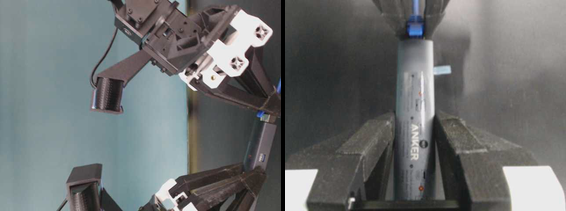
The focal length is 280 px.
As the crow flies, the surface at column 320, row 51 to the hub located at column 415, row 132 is eleven centimetres.
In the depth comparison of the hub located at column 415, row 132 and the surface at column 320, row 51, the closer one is the hub located at column 415, row 132.
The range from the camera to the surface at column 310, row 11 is twenty-one centimetres.
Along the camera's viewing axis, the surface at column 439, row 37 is twenty-one centimetres out.
